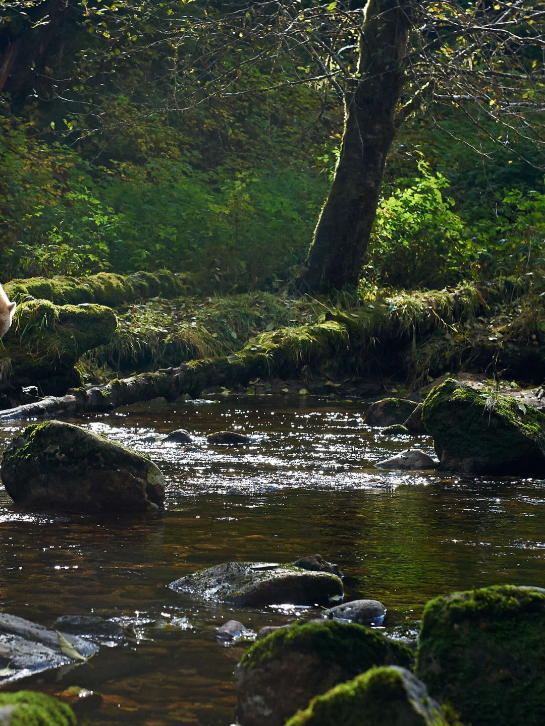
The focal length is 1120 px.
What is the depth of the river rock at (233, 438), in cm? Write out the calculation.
Opposite edges: (206, 439), (253, 440)
Actual span ≈ 40.1 cm
Apparent span = √((253 − 206)² + (440 − 439)²) = 47 px
Distance from the camera = focal length × actual span / apparent span = 1120 × 40.1 / 47 = 955.6 cm
